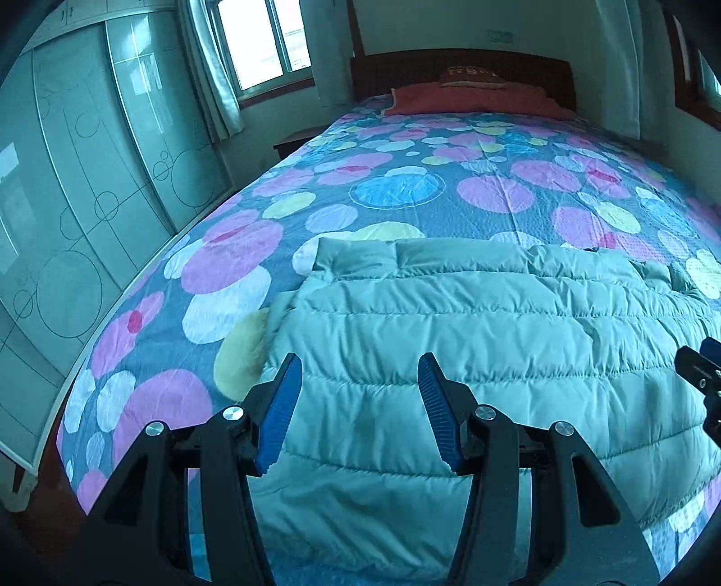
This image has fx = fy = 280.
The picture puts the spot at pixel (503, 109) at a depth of 38.3 inches.
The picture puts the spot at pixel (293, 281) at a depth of 11.9 inches.
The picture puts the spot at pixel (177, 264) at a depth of 15.5 inches.
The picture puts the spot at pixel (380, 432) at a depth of 5.7 inches.
